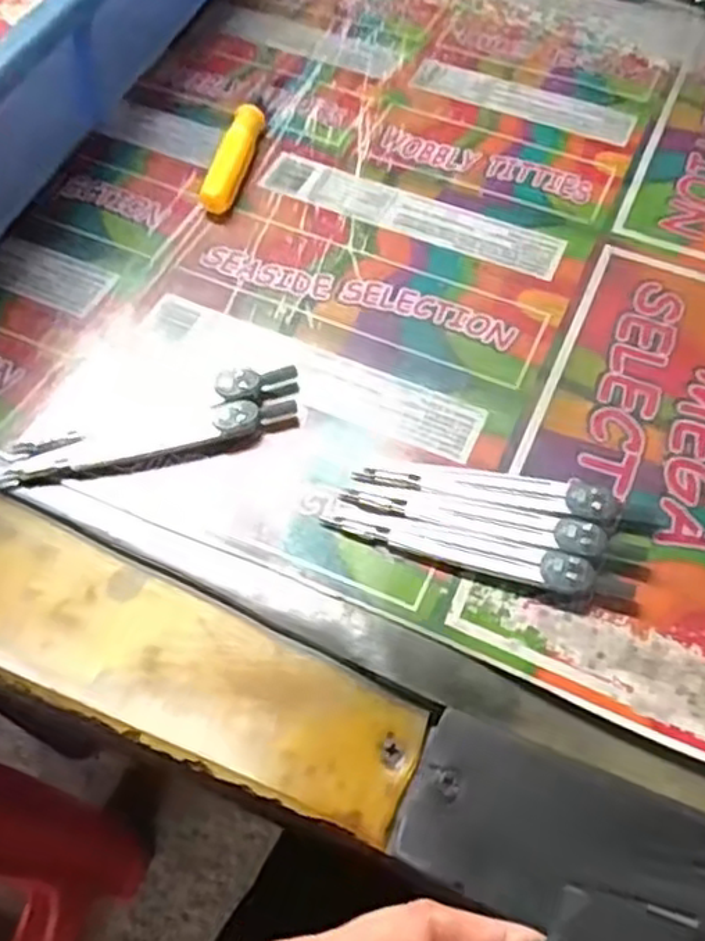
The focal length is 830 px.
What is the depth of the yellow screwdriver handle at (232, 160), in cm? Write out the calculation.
Edges: (256, 103), (209, 216)
Real size ≈ 6.1 cm
Size in the image = √((256 − 209)² + (216 − 103)²) = 122 px
Distance from the camera = focal length × real size ÷ size in the image = 830 × 6.1 ÷ 122 = 41.5 cm
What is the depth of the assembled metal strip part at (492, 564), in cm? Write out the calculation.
Edges: (321, 515), (622, 595)
Real size ≈ 11.2 cm
Size in the image = √((622 − 321)² + (595 − 515)²) = 311 px
Distance from the camera = focal length × real size ÷ size in the image = 830 × 11.2 ÷ 311 = 29.9 cm
